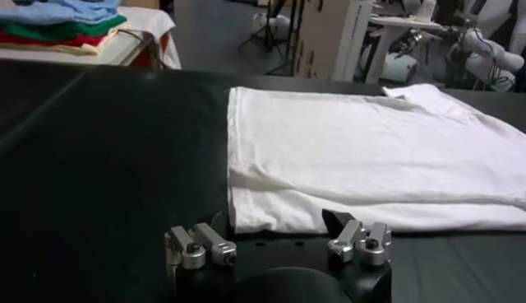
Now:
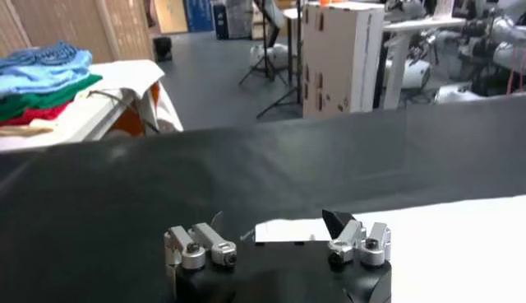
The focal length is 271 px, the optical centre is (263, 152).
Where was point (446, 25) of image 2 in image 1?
[426, 26]
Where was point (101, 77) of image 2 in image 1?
[126, 19]
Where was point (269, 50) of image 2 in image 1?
[271, 20]
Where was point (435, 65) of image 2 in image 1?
[423, 63]
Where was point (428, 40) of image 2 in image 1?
[416, 38]
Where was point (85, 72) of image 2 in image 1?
[115, 13]
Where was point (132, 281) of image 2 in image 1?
[168, 137]
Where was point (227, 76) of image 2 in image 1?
[226, 39]
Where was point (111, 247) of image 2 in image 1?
[154, 123]
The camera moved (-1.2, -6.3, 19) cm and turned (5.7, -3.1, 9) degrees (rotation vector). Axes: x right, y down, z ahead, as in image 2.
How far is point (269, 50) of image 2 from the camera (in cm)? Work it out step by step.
Same point in image 1: (271, 20)
Lens distortion: small
With the camera's turn undone = (271, 20) rotated by (-5.7, 3.1, -9) degrees = (267, 51)
Disparity in x = 267 − 269 = -2 px, too small to triangulate
Depth ≈ 326.4 cm
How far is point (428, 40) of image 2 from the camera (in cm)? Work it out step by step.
Same point in image 1: (416, 38)
Lens distortion: small
With the camera's turn undone = (416, 38) rotated by (-5.7, 3.1, -9) degrees = (411, 43)
Disparity in x = 411 − 428 = -17 px
Pixels from centre = 411 − 263 = 148 px
Depth = (focal length × move right − pixels from centre × move ahead) ÷ disparity = (271 × (-1.2) − 148 × 19) ÷ (-17) = (-325.2 − 2812) ÷ (-17) = -3137.2 ÷ (-17) = 184.5 cm
